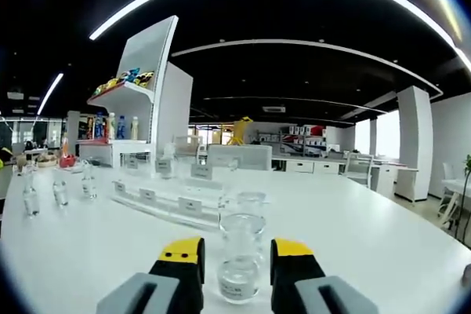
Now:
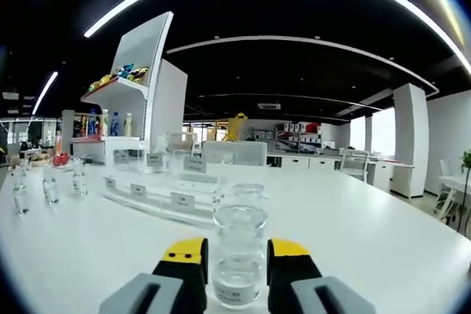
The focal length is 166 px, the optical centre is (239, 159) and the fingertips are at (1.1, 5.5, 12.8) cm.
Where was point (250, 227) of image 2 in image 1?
[250, 232]
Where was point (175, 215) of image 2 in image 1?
[183, 219]
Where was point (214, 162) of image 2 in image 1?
[219, 166]
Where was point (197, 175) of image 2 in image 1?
[204, 181]
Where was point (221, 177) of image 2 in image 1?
[226, 184]
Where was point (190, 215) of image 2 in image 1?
[197, 219]
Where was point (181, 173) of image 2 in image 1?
[188, 179]
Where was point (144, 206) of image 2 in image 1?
[152, 210]
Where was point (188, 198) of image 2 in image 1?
[195, 204]
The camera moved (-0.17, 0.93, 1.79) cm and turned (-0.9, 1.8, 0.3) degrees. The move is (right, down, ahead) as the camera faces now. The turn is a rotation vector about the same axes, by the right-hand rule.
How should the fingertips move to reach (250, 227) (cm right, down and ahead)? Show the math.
Match in image 1: (250, 232)
Lens distortion: small
Corrected for the turn = (250, 232) rotated by (0.9, -1.8, -0.3) degrees = (245, 229)
Parallax in x = 245 − 250 = -5 px, too small to triangulate
Depth by eye ≈ 10.8 cm
Right of the camera ≈ 0.7 cm
Down from the camera ≈ 4.7 cm
Offset = (right, down, depth) − fingertips = (0.7, 4.7, 10.8) − (1.1, 5.5, 12.8) = (-0.4, -0.8, -2.0) cm
Between the fingers? yes
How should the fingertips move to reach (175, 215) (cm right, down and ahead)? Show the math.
Match in image 1: (183, 219)
Lens distortion: small
Corrected for the turn = (183, 219) rotated by (0.9, -1.8, -0.3) degrees = (178, 217)
Parallax in x = 178 − 175 = 3 px, too small to triangulate
Depth by eye ≈ 28.1 cm
Right of the camera ≈ -12.0 cm
Down from the camera ≈ 10.4 cm
Offset = (right, down, depth) − fingertips = (-12.0, 10.4, 28.1) − (1.1, 5.5, 12.8) = (-13.1, 4.9, 15.3) cm
Between the fingers? no
